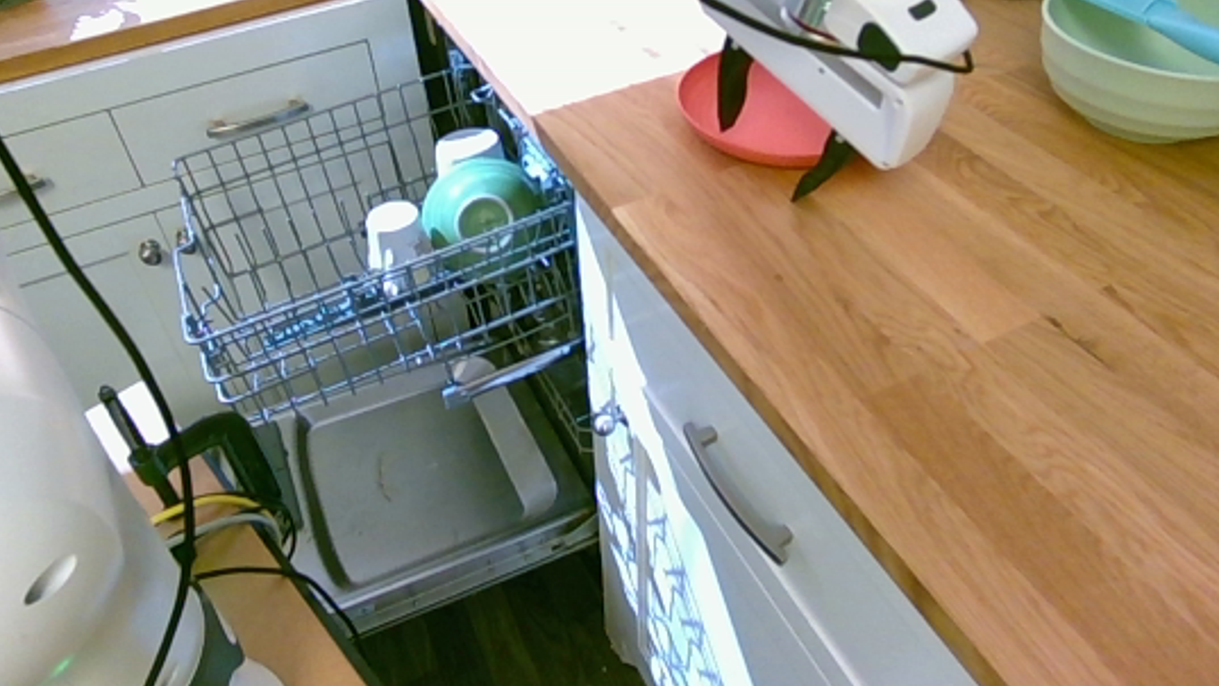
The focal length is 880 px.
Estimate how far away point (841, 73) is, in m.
0.584
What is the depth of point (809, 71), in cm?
60.7
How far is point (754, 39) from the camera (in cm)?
63.8
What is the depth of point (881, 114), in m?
0.569
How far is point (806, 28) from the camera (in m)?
0.574
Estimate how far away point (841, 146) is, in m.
0.623
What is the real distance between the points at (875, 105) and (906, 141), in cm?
3.1
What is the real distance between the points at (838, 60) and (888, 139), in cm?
6.2
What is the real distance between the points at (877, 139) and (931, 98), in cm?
4.7
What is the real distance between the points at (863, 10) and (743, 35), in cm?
13.1
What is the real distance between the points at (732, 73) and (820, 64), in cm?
10.1
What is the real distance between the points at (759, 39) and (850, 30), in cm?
10.2
